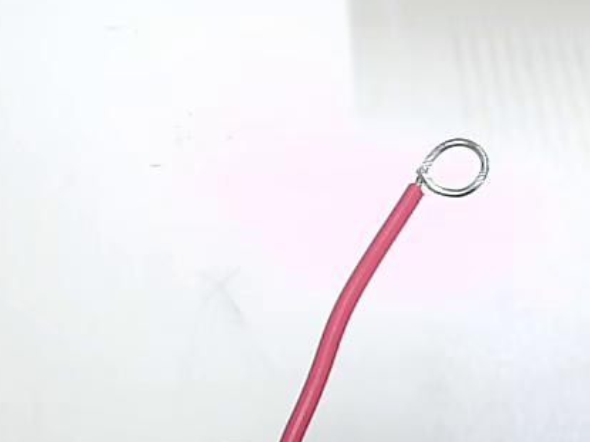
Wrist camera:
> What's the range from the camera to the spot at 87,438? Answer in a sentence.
Relative to the camera, the spot at 87,438 sits at a depth of 23.9 cm.
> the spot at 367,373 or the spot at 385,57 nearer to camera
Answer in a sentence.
Of the spot at 367,373 and the spot at 385,57, the camera is closer to the spot at 367,373.
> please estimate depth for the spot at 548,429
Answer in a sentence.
In this image, the depth of the spot at 548,429 is roughly 22.9 cm.
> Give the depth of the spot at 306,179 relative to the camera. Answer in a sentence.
The spot at 306,179 appears at a camera distance of 26.9 cm.
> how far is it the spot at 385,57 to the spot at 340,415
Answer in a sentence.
A straight line from the spot at 385,57 to the spot at 340,415 would be 11.0 cm long.
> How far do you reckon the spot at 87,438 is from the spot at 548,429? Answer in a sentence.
The spot at 87,438 and the spot at 548,429 are 11.5 cm apart.
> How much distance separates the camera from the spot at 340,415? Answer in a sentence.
The spot at 340,415 has a depth from the camera of 23.7 cm.
